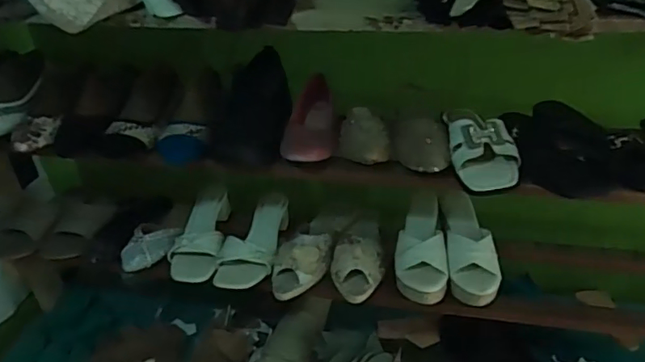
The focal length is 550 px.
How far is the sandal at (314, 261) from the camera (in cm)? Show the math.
Edges: (326, 213), (282, 301)
Physical span ≈ 17.3 cm
Span in pixels = sqrt((326 - 282)^2 + (301 - 213)^2) = 98 px
Depth = focal length * physical span / span in pixels = 550 * 17.3 / 98 = 97.1 cm
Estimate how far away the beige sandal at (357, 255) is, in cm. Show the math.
Edges: (355, 221), (360, 303)
Physical span ≈ 14.2 cm
Span in pixels = sqrt((360 - 355)^2 + (303 - 221)^2) = 82 px
Depth = focal length * physical span / span in pixels = 550 * 14.2 / 82 = 95.2 cm
